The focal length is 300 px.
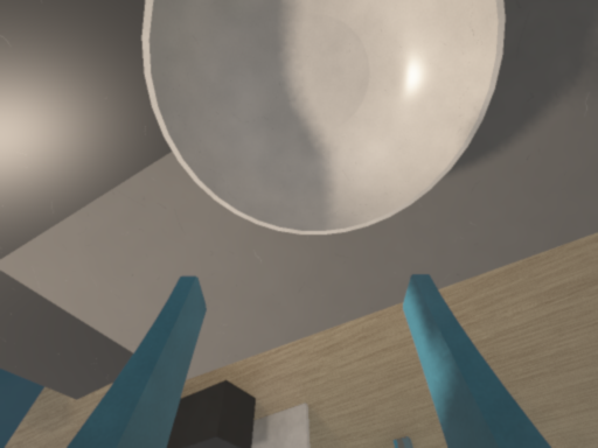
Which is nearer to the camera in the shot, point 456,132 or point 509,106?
point 456,132

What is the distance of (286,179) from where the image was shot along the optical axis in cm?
21.3

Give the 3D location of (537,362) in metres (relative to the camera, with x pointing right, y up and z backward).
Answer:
(1.554, -0.901, -1.922)

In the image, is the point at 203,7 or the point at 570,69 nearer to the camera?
the point at 203,7

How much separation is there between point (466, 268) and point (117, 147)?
12.93 inches

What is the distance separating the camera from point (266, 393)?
206.5cm

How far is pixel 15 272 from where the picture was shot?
0.28m

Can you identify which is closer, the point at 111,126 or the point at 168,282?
the point at 111,126

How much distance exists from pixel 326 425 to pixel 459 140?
2.78 m

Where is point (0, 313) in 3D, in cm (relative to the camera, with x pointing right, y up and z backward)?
(-32.1, -9.6, -31.7)

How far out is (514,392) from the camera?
215.2 cm

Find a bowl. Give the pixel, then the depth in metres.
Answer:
(320, 100), 0.198 metres

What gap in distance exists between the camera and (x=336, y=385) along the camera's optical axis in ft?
6.65

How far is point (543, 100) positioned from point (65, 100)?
0.33m

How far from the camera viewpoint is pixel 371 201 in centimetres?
20.2

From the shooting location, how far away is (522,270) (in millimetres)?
1435

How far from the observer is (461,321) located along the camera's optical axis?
1.65 meters

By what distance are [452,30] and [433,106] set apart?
1.54 inches
